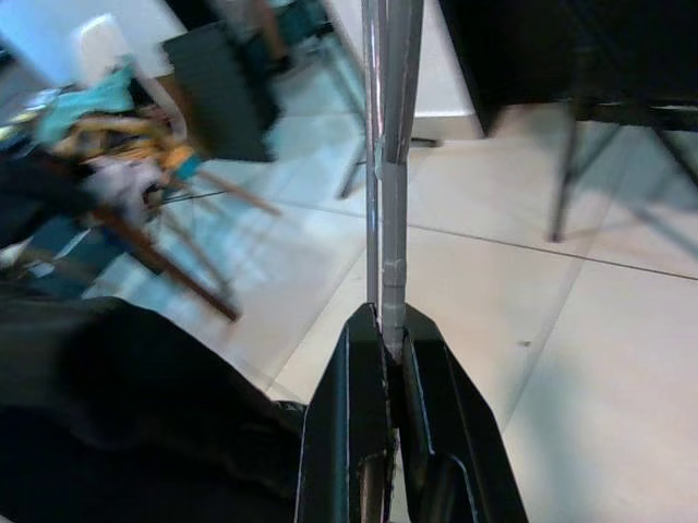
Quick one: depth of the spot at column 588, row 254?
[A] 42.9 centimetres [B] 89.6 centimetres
[B]
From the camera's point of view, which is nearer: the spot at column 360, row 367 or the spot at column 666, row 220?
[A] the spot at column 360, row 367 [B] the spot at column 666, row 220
[A]
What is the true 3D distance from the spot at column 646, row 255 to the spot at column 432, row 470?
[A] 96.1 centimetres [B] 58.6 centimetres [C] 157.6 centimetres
[A]
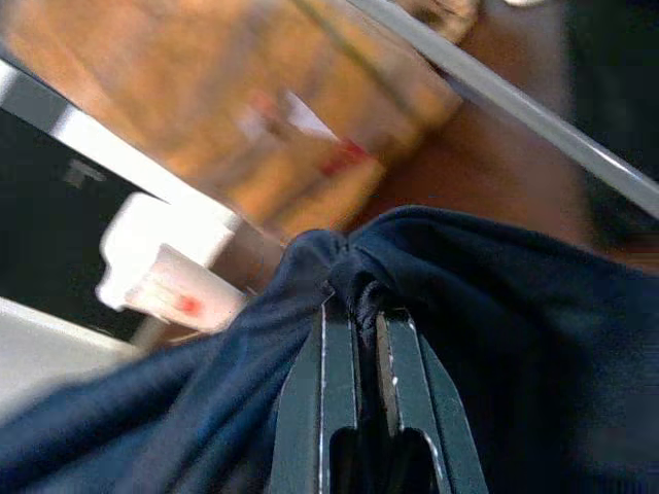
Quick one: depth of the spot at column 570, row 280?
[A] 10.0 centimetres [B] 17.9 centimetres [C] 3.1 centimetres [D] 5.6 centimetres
[A]
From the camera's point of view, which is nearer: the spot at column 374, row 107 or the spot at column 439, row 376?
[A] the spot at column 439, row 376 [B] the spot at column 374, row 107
[A]
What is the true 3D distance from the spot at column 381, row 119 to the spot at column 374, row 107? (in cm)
1.1 centimetres.
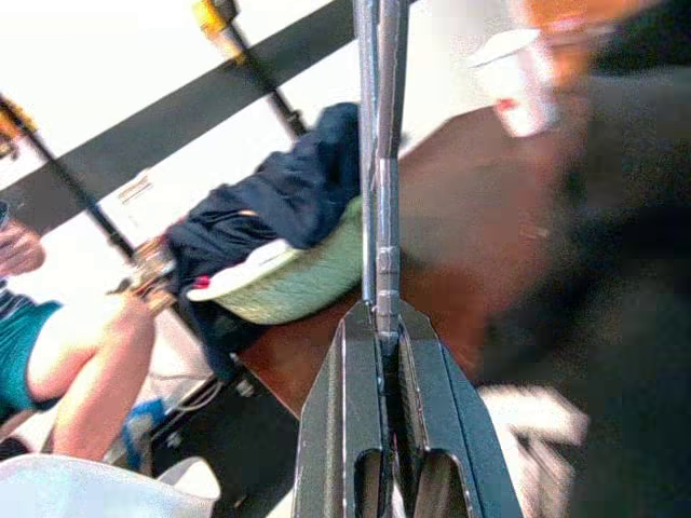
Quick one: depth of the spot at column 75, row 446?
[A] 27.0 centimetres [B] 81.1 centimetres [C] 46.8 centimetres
[B]
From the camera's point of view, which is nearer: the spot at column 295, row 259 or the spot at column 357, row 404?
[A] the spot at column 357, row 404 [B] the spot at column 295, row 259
[A]
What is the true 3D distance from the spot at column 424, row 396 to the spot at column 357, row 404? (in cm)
1.1 centimetres.
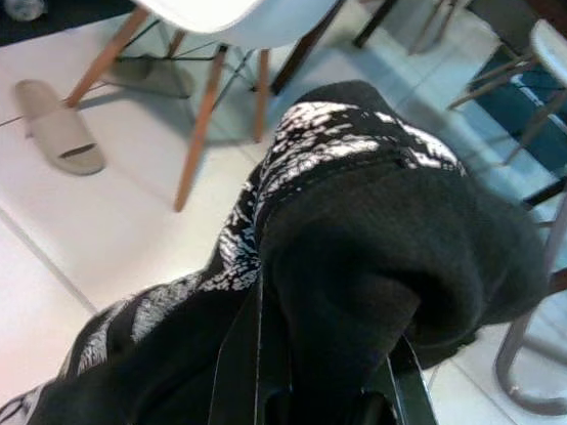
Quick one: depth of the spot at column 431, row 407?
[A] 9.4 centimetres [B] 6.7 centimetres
[B]
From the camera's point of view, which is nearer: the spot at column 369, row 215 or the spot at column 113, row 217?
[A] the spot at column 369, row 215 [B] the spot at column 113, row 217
[A]
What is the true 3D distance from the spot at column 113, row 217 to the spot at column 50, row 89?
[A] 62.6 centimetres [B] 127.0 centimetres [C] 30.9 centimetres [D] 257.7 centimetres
[C]
